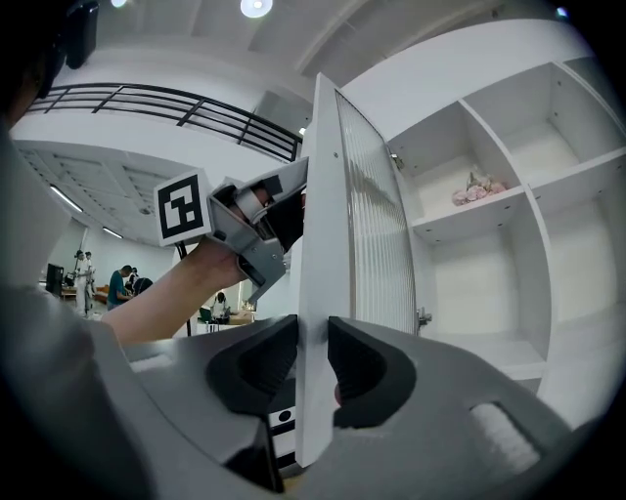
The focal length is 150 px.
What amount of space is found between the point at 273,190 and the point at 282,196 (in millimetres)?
11

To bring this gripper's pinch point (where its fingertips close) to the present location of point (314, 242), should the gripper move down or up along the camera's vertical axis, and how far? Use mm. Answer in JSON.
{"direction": "up", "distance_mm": 57}

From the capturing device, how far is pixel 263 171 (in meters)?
1.382

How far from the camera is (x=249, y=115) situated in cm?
162.8

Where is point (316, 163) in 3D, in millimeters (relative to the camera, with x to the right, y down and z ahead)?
(2, -79, 128)

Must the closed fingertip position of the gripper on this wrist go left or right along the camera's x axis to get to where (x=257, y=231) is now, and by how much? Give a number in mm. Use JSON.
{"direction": "left", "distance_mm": 57}

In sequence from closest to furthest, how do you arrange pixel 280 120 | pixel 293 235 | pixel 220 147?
pixel 293 235, pixel 220 147, pixel 280 120

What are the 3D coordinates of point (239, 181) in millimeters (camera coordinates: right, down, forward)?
(-695, -616, 1219)

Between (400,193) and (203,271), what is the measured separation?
15.43 inches

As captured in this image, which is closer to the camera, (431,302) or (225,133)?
(431,302)

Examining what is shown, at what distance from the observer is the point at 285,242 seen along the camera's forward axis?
0.193 meters

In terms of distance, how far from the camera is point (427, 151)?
39.4 centimetres

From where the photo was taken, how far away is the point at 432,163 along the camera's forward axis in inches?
17.09

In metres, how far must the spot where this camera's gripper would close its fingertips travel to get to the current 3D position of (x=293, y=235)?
0.115

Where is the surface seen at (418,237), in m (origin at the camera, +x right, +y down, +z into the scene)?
(0.262, -0.024, 0.328)

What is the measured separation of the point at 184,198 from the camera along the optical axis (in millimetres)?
107

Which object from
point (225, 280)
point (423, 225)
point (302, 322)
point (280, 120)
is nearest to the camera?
point (302, 322)

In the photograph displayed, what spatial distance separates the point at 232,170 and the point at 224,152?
0.736 ft

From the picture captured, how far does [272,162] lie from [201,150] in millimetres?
734

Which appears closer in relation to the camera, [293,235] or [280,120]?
[293,235]

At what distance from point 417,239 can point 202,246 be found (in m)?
0.414

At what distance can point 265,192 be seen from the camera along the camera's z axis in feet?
0.457

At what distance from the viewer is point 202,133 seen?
1057 mm

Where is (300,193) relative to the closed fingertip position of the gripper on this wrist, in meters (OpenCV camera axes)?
(-0.009, -0.117, 0.064)

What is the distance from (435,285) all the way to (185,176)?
2.048 ft

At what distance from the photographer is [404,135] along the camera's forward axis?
360mm

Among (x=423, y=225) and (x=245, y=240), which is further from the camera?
(x=423, y=225)
